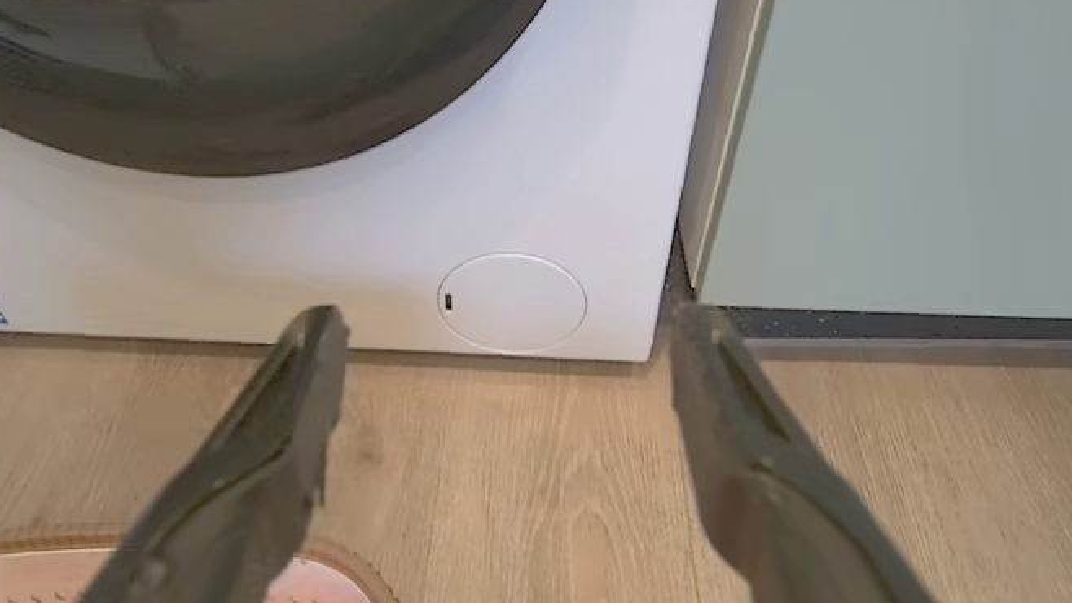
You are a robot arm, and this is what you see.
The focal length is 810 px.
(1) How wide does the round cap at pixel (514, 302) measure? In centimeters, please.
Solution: 11.0
